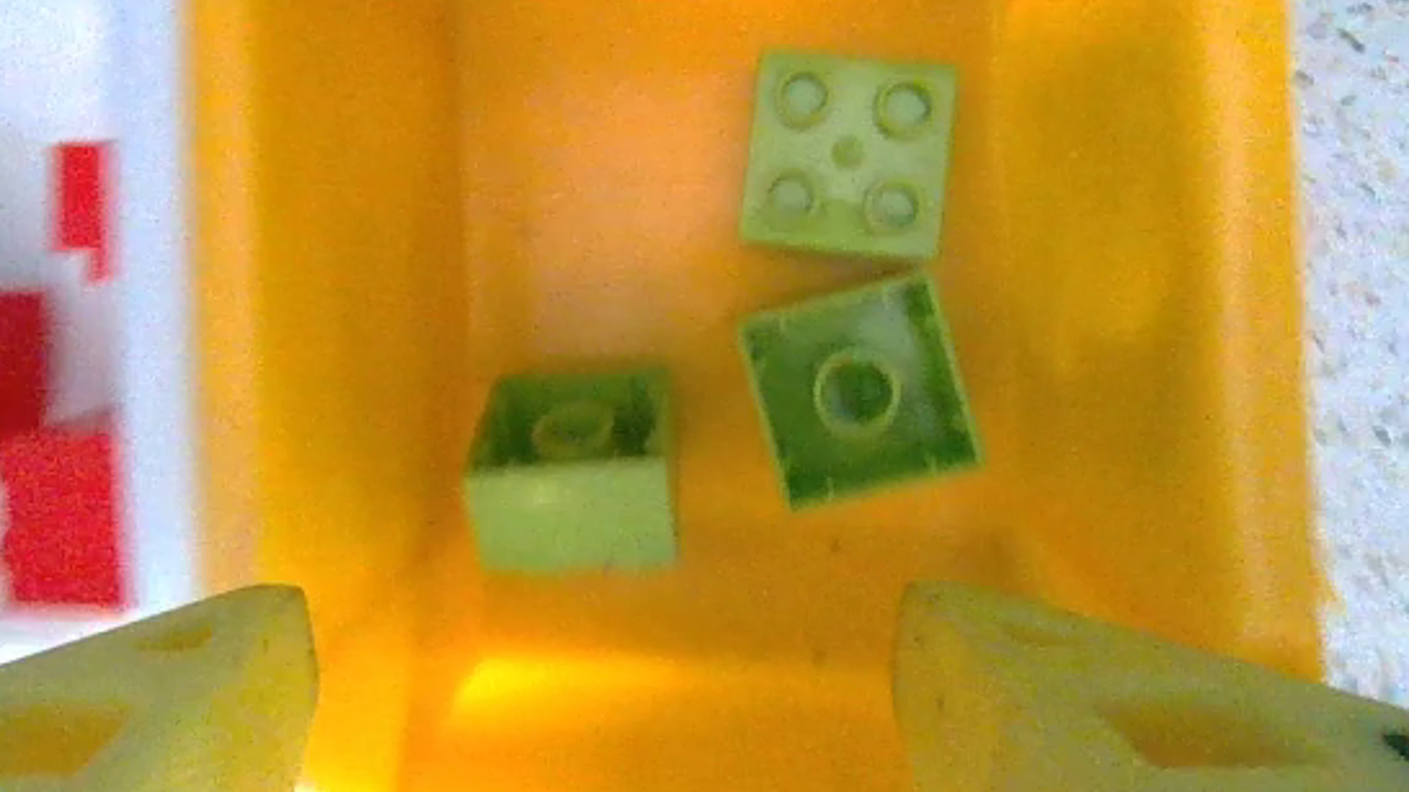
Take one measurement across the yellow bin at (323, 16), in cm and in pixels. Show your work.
Actual size ≈ 12.0 cm
Edge pixels: (202, 261), (1294, 228)
Apparent size = √((1294 − 202)² + (261 − 228)²) = 1092 px
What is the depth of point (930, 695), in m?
0.09
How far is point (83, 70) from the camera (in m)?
0.21
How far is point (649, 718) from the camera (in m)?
0.17
